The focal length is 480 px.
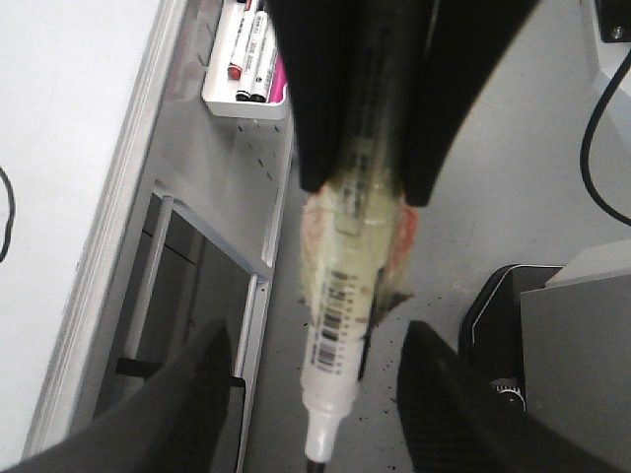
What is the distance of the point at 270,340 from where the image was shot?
3.506 ft

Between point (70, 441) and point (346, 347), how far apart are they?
5.7 cm

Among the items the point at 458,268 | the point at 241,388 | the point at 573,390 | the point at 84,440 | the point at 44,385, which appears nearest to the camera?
the point at 84,440

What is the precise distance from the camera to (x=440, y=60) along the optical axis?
0.259 feet

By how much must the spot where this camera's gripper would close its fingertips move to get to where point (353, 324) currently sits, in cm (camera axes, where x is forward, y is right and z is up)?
(-1.2, 0.8, 1.0)

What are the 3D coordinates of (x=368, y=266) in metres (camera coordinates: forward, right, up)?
(0.101, 0.011, -0.010)

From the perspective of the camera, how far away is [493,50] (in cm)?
7.6

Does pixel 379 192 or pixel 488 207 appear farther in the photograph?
pixel 488 207

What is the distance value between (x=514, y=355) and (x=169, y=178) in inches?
27.54

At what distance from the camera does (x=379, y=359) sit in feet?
3.337

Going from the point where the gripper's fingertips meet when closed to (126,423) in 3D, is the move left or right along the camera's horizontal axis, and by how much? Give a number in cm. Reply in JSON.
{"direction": "left", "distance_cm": 2.7}

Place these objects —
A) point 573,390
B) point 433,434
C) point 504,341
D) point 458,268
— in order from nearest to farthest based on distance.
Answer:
point 433,434 < point 573,390 < point 504,341 < point 458,268

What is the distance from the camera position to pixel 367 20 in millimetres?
89

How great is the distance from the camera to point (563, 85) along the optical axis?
1.208 meters

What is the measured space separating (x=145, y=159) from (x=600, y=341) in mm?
588

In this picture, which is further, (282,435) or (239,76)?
(282,435)

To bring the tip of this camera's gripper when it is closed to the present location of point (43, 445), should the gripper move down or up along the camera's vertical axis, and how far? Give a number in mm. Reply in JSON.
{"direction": "down", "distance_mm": 82}

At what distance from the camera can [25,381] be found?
0.246 metres

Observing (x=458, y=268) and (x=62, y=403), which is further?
(x=458, y=268)

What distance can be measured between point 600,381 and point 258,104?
20.70 inches

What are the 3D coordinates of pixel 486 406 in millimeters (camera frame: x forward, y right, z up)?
(79, 28, -31)

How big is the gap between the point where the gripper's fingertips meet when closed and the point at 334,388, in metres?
0.010

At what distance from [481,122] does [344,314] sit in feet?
3.941

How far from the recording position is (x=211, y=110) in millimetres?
485

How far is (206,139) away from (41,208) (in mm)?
237

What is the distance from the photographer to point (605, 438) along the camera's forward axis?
575mm

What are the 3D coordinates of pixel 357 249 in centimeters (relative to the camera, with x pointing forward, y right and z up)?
(10.0, 0.8, -0.7)
